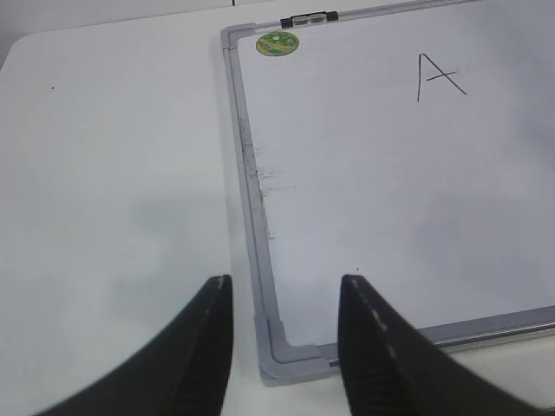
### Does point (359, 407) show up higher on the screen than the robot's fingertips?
no

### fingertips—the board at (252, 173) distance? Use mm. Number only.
306

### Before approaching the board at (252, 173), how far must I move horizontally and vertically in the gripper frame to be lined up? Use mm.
left 29 / down 56

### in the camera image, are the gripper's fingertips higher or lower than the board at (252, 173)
lower

